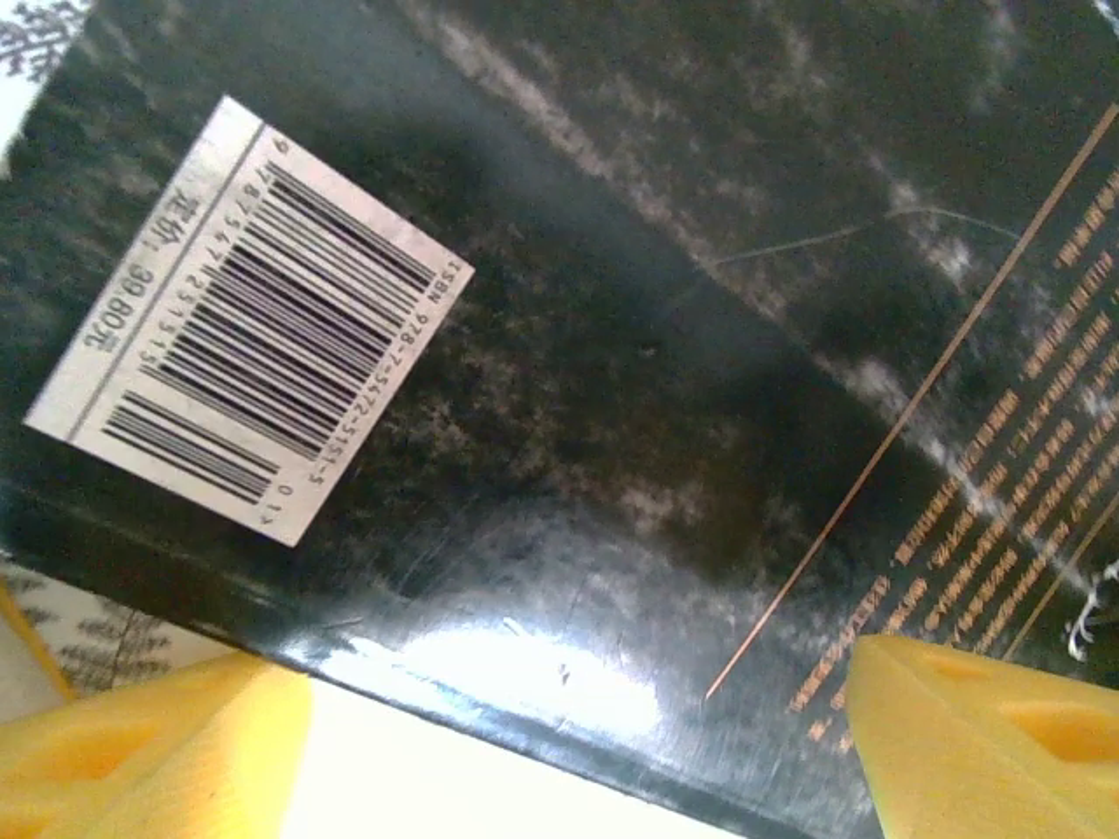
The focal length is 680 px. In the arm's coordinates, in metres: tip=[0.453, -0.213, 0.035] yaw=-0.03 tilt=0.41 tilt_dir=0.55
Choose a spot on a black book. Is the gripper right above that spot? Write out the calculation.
Black book: at (576, 350)
Where the gripper would land: (577, 667)
Error right in the image ~ 0.000 m
Error up in the image ~ 0.044 m
Image right, in the arm's axes = (cos(yaw), sin(yaw)) = (cos(-0.03), sin(-0.03)) = (1.000, -0.030)
Image up, in the arm's axes = (-sin(yaw), cos(yaw)) = (0.030, 1.000)
Move = error right * image right + error up * image up = 0.000 * (1.000, -0.030) + 0.044 * (0.030, 1.000) = (0.001, 0.044) m
Target = tip + move = (0.453, -0.213) + (0.001, 0.044) = (0.454, -0.169) m
Distance to move = sqrt(0.001**2 + 0.044**2) = 0.044 m
Lined up (within 0.02 m)? 0.044 >= 0.02, so no
